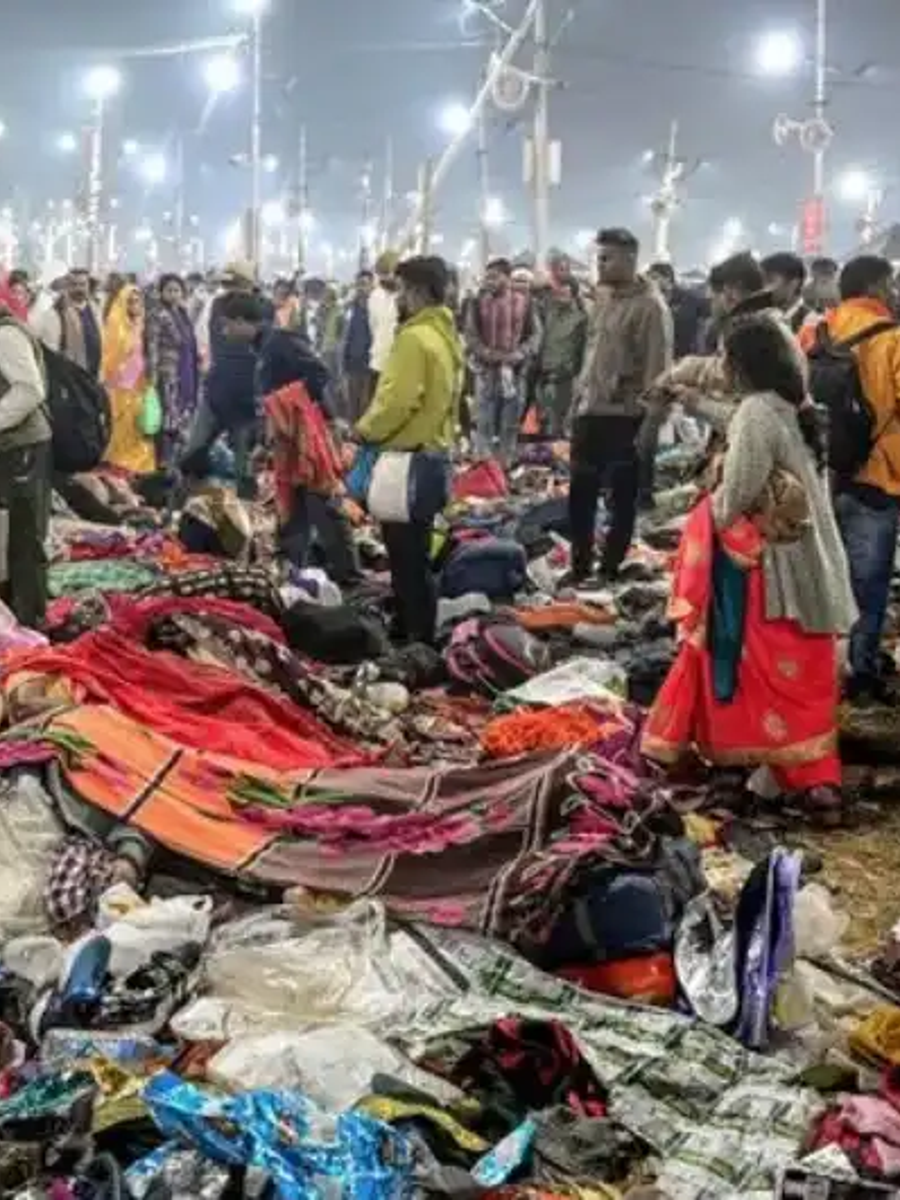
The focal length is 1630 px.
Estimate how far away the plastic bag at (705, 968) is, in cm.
474.6
